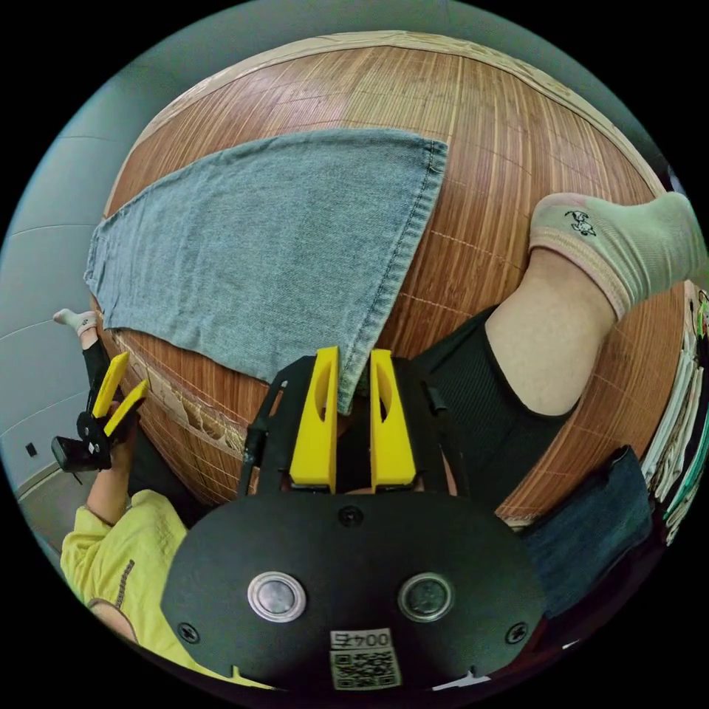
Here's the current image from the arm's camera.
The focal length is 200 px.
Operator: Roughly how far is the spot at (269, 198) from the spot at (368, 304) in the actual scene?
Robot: 14.0 cm
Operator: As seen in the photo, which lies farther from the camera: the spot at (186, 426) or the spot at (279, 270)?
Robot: the spot at (186, 426)
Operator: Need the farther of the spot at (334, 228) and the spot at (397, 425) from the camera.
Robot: the spot at (334, 228)
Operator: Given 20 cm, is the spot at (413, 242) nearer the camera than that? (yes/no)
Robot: yes
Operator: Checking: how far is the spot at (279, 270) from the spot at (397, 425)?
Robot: 15.5 cm
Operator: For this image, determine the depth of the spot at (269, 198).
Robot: 14.7 cm
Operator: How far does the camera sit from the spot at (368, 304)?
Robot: 15.0 cm
